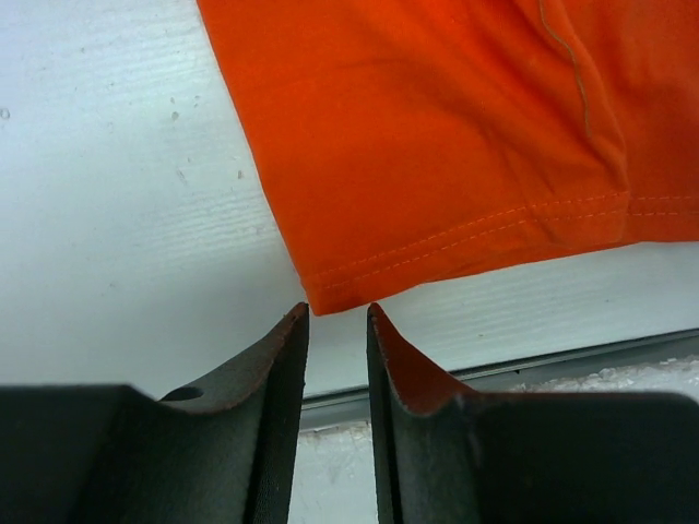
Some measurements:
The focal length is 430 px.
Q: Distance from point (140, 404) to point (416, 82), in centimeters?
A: 13.6 centimeters.
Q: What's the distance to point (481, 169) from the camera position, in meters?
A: 0.155 meters.
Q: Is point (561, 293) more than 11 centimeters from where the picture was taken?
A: Yes.
